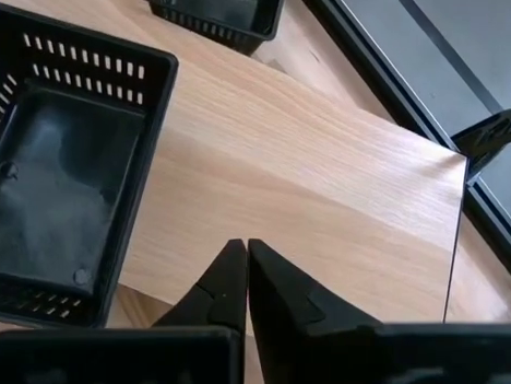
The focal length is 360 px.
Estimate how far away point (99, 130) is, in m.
0.26
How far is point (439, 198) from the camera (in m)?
0.29
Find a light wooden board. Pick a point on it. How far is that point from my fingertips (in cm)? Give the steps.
Where the fingertips would meet: pixel (250, 255), depth ≈ 10.9 cm
Light wooden board: pixel (318, 170), depth ≈ 27.7 cm
Forward = object depth − fingertip depth = 27.7 − 10.9 = 16.8 cm
Right of the fingertips ≈ 7.0 cm
Down from the fingertips ≈ -3.8 cm
Straight-line distance = √(forward² + right² + down²) = √(16.8² + 7.0² + (-3.8)²) = 18.6 cm
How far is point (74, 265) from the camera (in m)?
0.23
